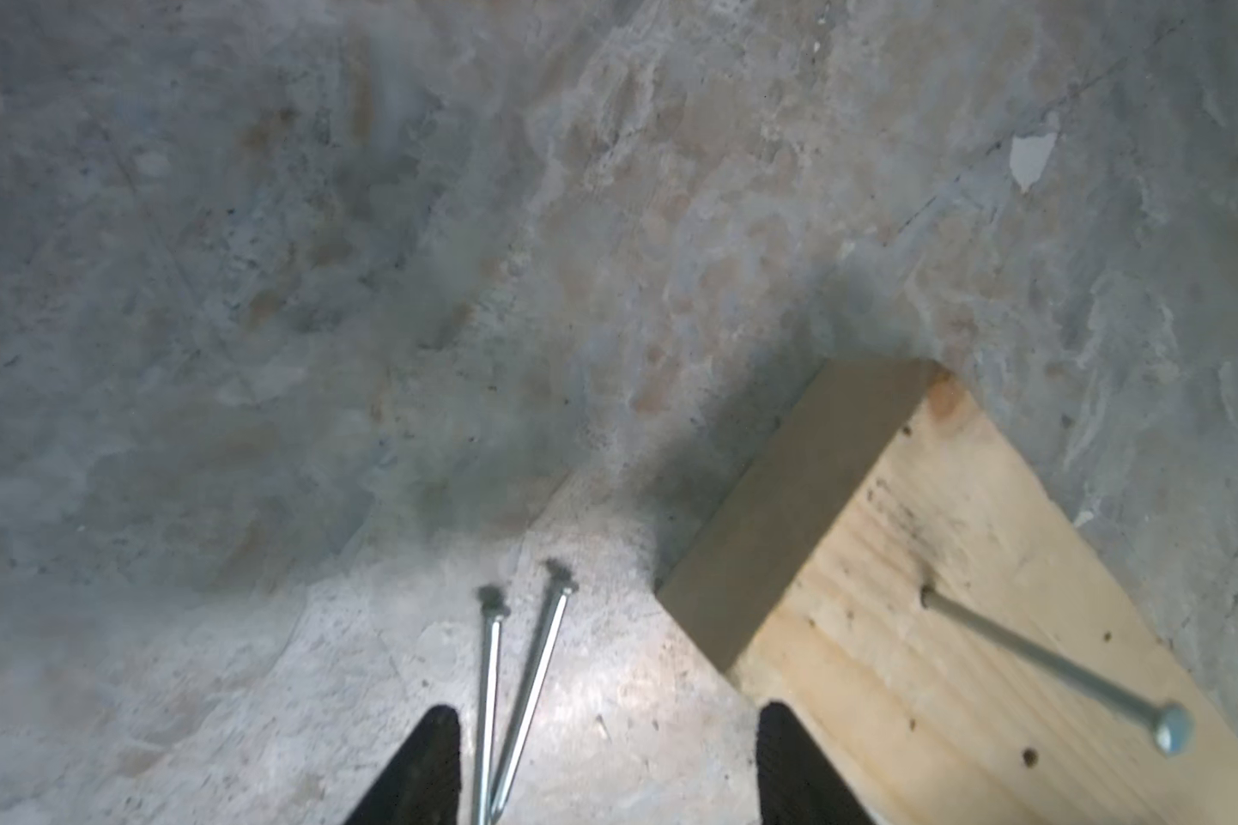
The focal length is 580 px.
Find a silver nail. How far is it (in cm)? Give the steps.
Location: (562, 585)
Edge pixels: (495, 823), (565, 576)
Apparent size = √((565 − 495)² + (823 − 576)²) = 257 px
Actual size ≈ 6.0 cm
Distance = focal length × actual size / apparent size = 580 × 6.0 / 257 = 13.5 cm
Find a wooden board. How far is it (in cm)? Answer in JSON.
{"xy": [889, 496], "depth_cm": 12.3}
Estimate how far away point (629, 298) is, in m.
0.143
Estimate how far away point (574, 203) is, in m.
0.138
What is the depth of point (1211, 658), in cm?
21.9
